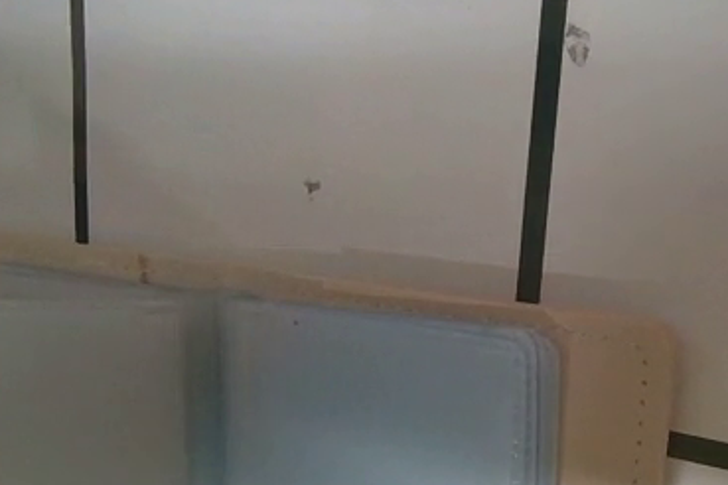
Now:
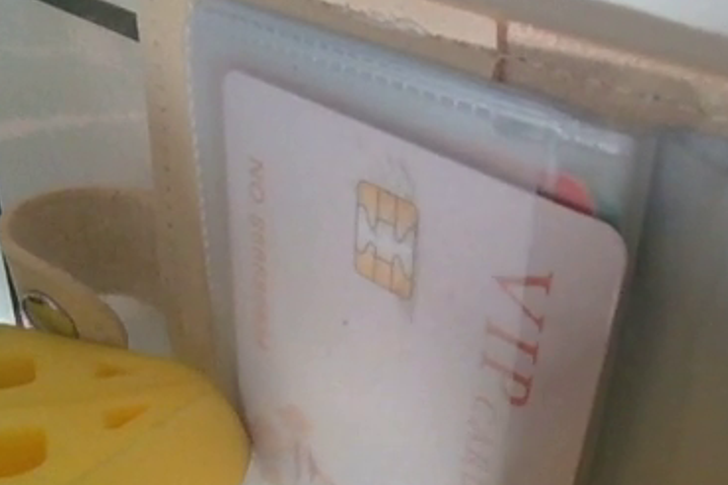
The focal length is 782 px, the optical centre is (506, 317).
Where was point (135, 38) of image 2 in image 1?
out of view
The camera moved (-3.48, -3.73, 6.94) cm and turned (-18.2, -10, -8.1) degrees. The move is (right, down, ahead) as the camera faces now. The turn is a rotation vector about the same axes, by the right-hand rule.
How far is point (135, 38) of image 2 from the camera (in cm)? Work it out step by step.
Match in image 1: out of view, so can't triangulate
Estimated depth ≈ 11.2 cm
